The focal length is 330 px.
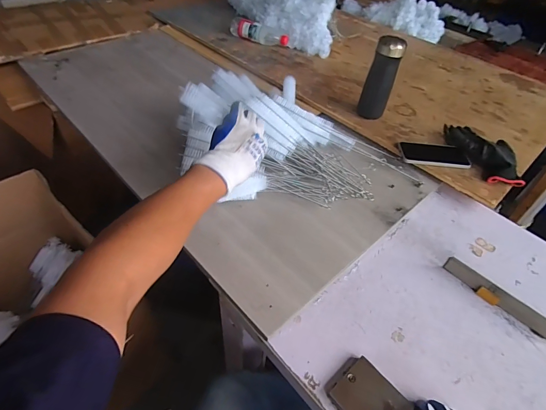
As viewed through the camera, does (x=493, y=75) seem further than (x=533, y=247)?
Yes

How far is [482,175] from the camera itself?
2.589ft

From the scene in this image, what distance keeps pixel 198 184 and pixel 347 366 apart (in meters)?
0.348

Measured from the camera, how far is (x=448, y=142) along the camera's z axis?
86.0 cm

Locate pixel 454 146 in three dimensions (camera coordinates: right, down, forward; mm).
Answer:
(459, -147, 844)

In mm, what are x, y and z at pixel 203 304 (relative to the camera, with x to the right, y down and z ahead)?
(-252, 361, 1212)

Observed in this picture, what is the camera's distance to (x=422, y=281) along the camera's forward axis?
62.5 cm

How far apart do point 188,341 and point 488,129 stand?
116.9 cm

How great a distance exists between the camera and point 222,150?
0.516 m

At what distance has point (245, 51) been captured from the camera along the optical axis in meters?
1.176

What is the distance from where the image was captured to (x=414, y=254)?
0.666 meters

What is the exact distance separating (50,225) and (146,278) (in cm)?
106.8

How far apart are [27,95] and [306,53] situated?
0.940m

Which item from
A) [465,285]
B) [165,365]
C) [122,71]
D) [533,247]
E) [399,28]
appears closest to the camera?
[465,285]

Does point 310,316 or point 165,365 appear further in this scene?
point 165,365

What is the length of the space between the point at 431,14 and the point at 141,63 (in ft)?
3.936

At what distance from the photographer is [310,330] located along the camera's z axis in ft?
1.774

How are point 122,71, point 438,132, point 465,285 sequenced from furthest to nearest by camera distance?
point 122,71 → point 438,132 → point 465,285

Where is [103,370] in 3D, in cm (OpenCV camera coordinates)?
(-12.4, 12.1, 24.5)

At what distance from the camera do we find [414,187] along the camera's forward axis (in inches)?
30.54

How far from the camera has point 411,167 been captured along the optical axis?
811 millimetres

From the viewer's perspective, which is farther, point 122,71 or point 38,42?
point 38,42

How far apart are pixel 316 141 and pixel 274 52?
550mm
